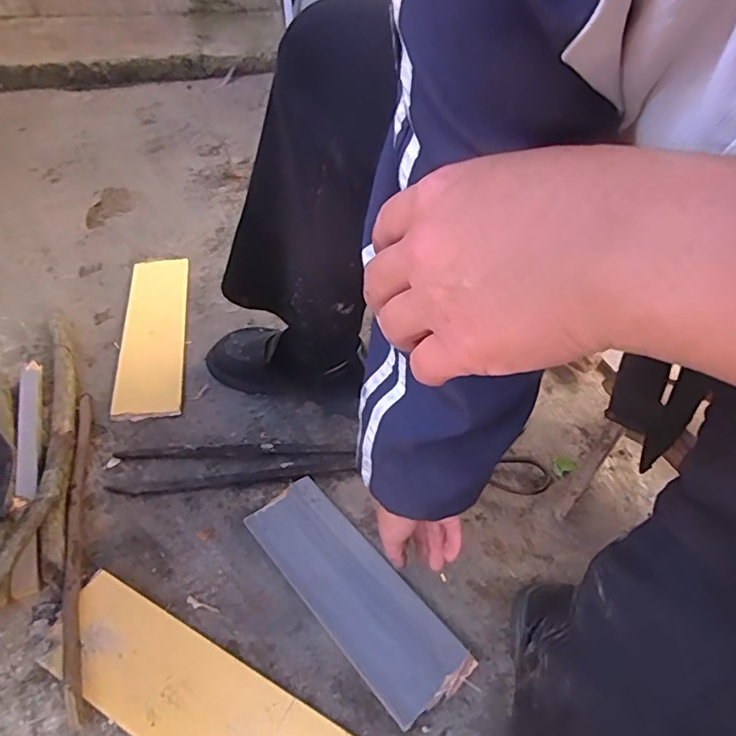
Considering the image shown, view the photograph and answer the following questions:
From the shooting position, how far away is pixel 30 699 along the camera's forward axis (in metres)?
0.45

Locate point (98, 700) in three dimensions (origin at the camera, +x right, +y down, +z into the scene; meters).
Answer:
(-0.229, 0.281, 0.449)

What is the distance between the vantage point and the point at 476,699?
468 mm

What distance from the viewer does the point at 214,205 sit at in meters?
1.02

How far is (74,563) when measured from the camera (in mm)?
516

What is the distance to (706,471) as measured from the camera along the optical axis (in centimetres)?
21.9

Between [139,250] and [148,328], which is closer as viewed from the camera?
[148,328]

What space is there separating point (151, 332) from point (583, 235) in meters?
0.72

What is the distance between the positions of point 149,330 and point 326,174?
0.45 m

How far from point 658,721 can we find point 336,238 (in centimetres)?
39.8

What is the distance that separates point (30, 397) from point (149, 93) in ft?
3.33

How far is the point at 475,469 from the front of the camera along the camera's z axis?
0.38 meters

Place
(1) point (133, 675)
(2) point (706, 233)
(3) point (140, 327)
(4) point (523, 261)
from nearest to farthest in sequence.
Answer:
(2) point (706, 233)
(4) point (523, 261)
(1) point (133, 675)
(3) point (140, 327)

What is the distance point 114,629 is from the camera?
0.48 m

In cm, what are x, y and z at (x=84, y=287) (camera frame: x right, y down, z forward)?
(-45.3, -12.9, 84.8)

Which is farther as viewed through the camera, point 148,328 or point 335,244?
point 148,328

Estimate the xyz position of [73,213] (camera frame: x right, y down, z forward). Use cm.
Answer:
(-55.9, -29.3, 100.7)

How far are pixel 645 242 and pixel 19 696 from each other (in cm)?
57.9

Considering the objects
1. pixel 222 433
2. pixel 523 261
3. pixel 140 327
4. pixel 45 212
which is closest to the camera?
pixel 523 261

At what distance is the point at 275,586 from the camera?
52.8cm

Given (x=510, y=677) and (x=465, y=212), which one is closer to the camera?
(x=465, y=212)

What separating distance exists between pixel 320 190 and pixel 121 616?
1.401 ft

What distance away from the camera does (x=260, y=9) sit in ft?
5.31
